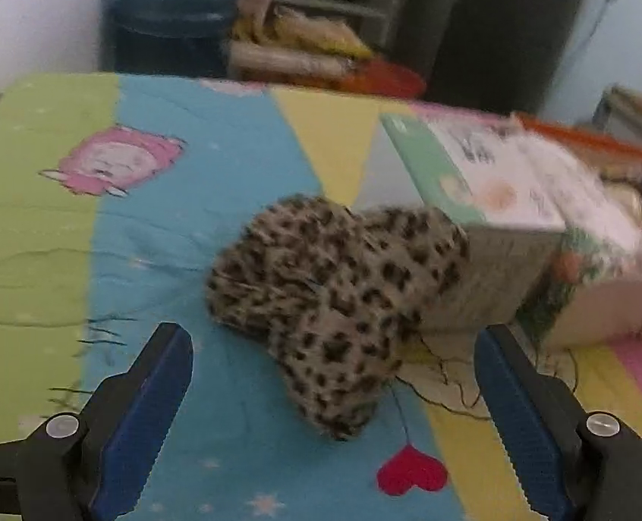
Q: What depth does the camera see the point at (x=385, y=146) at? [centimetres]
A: About 21.7 centimetres
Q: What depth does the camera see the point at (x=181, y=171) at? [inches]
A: About 10.5 inches
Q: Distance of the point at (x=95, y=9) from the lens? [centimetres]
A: About 63.0 centimetres
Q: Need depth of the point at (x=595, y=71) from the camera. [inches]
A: About 70.5 inches
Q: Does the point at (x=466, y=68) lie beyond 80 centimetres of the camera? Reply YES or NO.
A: YES
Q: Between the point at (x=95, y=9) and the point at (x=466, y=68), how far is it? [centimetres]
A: About 170.0 centimetres
